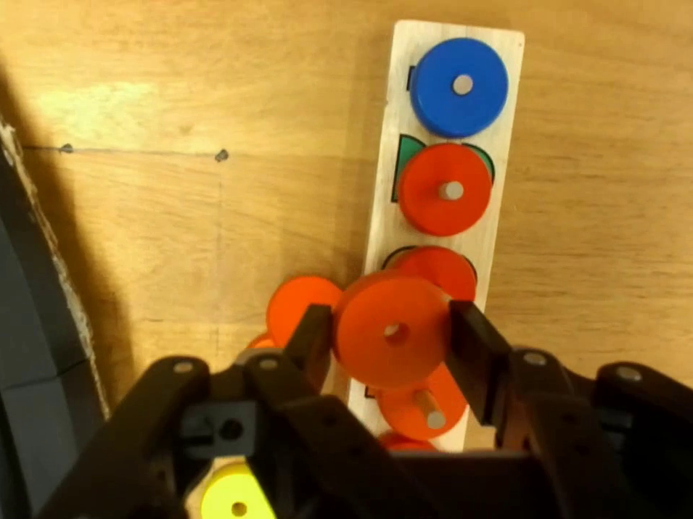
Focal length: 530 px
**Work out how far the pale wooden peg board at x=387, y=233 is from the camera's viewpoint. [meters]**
0.225 m

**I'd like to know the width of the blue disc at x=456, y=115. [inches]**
1.5 in

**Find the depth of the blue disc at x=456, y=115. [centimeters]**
20.8 cm

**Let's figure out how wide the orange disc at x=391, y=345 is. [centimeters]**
3.4 cm

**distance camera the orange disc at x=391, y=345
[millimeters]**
158 mm

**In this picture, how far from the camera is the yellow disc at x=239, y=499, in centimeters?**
24.2 cm

